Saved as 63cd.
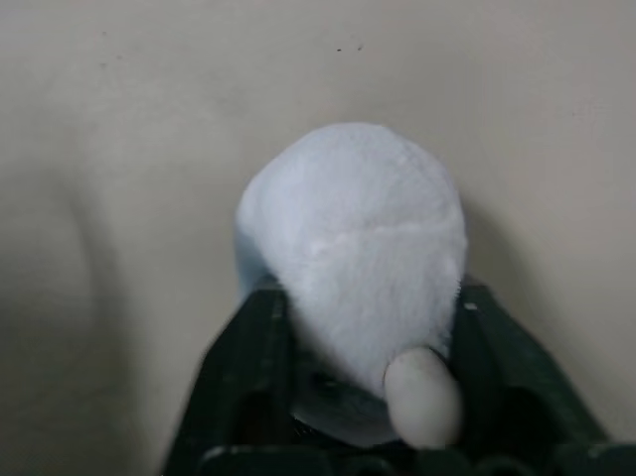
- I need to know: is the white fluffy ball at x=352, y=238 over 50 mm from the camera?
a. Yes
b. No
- a
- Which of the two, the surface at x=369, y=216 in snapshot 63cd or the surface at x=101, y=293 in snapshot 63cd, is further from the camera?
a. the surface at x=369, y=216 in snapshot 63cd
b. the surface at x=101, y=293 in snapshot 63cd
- b
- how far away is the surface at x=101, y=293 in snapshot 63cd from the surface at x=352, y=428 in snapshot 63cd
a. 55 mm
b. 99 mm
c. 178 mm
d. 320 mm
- b
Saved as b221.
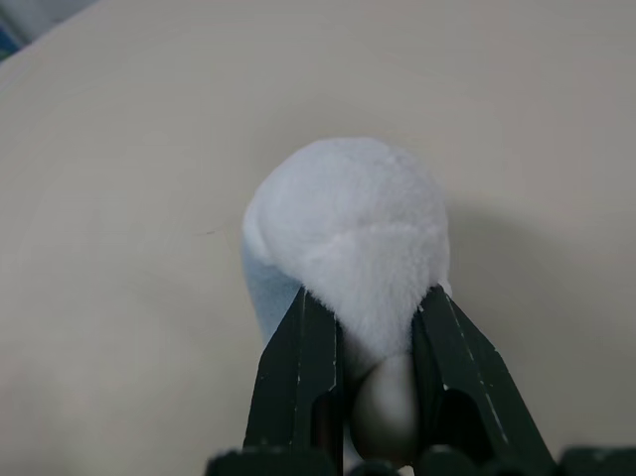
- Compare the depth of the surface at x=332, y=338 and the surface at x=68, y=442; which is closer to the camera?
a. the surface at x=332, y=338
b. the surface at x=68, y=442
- a
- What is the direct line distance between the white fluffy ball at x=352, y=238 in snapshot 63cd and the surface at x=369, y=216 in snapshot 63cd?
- 6 mm
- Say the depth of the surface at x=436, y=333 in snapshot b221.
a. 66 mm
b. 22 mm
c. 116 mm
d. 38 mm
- a
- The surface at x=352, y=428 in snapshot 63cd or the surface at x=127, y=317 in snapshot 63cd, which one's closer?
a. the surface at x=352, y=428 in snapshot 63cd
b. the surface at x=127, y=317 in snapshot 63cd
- a
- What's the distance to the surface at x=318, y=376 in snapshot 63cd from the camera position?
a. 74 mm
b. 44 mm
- a
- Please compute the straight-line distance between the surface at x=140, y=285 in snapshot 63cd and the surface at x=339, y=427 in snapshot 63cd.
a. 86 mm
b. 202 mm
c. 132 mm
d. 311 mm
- a
